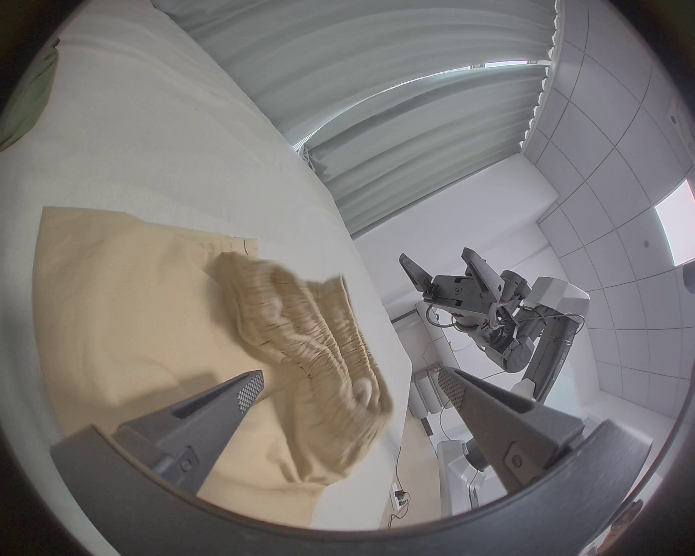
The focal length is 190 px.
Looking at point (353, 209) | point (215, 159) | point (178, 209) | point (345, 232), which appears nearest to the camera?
point (178, 209)

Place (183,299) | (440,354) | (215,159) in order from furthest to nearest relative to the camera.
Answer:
(440,354) > (215,159) > (183,299)

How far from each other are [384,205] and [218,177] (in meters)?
1.89

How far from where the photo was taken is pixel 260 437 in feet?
0.39

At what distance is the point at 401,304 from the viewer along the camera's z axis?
248.9cm

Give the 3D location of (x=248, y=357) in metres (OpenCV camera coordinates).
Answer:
(-0.093, 0.075, 0.157)

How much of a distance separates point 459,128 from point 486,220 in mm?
1086

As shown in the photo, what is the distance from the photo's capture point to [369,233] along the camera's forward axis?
2197mm

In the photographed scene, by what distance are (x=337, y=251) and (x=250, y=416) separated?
0.60 meters

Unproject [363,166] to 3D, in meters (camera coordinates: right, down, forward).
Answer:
(0.135, -0.903, 1.378)

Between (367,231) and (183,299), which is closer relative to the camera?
(183,299)

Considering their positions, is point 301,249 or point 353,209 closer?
point 301,249

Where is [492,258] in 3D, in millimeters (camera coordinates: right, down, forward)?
(2071, -285, 2255)

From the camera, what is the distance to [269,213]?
0.33 metres

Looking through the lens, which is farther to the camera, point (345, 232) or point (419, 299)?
point (419, 299)

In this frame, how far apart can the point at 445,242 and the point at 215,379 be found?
2.24 metres

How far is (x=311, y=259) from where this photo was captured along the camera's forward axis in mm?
410

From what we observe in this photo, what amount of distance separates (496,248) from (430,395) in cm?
221.9

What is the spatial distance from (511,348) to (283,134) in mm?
1368

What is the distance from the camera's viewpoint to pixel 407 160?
143.8cm

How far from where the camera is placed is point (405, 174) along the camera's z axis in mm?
1586

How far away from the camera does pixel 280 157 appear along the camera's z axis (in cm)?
60.1

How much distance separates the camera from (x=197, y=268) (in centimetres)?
14.7
